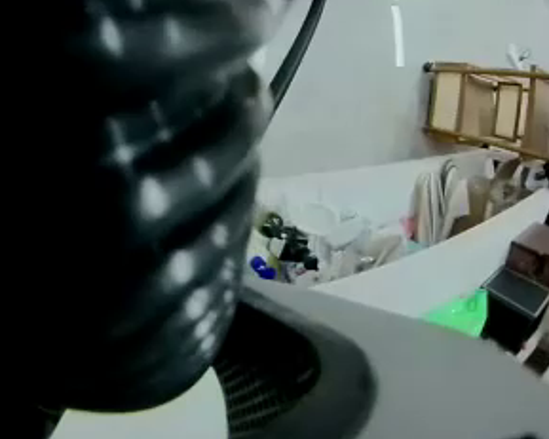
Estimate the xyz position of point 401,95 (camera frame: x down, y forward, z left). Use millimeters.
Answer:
(-439, 1101, -521)

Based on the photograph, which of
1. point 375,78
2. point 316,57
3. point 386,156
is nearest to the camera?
point 316,57

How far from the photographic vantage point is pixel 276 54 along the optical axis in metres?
0.793

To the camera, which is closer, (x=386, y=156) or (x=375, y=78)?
(x=375, y=78)

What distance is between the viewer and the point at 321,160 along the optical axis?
3.312 feet

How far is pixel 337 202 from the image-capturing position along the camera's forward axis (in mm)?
858

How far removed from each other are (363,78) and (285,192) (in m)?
0.552

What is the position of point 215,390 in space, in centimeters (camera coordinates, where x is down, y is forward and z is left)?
(19.5, 32.1, 5.2)

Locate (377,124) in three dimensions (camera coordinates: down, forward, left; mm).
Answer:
(-326, 1080, -393)

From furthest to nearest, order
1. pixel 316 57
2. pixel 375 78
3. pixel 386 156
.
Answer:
pixel 386 156, pixel 375 78, pixel 316 57

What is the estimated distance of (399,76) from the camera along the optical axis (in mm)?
1068

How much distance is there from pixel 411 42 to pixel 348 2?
34.8 centimetres

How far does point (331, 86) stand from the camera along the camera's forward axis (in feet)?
3.042

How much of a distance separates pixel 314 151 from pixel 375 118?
0.290m

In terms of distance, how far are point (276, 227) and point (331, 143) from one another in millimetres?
492

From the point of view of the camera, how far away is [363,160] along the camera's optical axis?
110.3 centimetres

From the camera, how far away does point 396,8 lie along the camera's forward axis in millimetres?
964

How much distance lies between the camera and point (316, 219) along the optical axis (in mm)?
782

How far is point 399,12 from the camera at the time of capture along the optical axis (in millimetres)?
978

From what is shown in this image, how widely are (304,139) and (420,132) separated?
0.594 metres

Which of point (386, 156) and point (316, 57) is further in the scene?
point (386, 156)

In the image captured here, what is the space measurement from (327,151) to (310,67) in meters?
0.283
